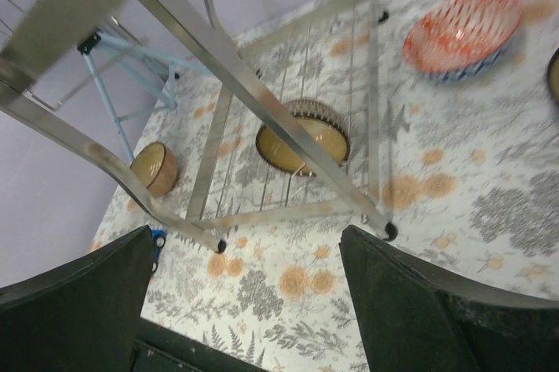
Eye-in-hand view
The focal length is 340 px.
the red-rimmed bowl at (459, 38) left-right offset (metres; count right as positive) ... +0.267
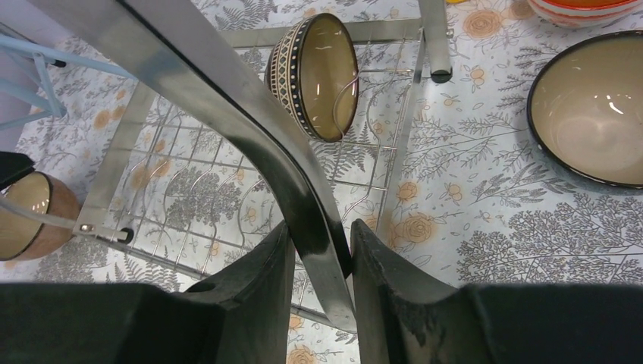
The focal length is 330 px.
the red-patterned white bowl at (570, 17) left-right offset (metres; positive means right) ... +0.216
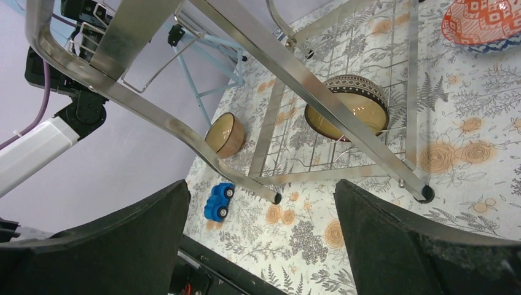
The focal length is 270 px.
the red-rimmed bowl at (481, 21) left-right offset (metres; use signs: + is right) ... +0.300
